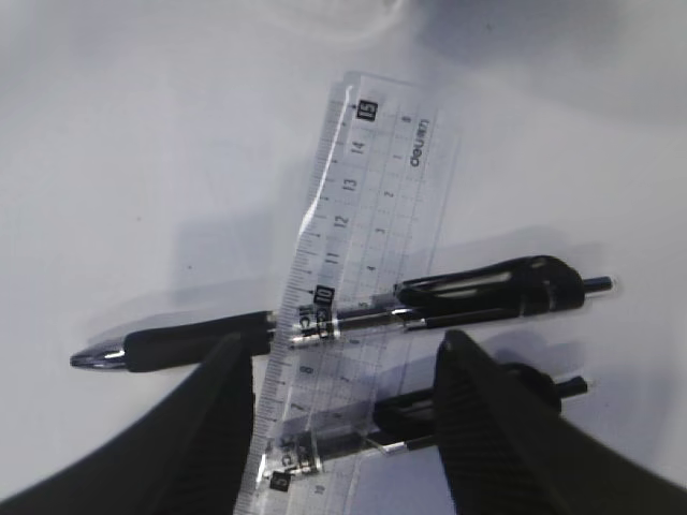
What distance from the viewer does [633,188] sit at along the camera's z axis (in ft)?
0.49

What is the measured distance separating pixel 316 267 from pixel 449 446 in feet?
0.20

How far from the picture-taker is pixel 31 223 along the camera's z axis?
0.15 m

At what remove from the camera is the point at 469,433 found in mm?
94

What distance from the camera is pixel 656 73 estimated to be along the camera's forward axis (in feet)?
0.49

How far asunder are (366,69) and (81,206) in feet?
0.30

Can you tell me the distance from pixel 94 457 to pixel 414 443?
0.09m

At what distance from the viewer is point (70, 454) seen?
0.497 feet

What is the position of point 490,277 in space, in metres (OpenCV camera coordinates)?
(0.039, 0.011, 0.144)

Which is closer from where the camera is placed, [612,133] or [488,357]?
[488,357]

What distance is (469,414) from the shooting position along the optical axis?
0.09 metres

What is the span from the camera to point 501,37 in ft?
0.49

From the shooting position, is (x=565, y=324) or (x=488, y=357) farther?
(x=565, y=324)

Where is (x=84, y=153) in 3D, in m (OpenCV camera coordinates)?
(-0.075, -0.024, 0.151)

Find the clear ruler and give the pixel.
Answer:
(354, 248)

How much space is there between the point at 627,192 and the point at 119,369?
15.0 cm

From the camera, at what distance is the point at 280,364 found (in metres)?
0.15
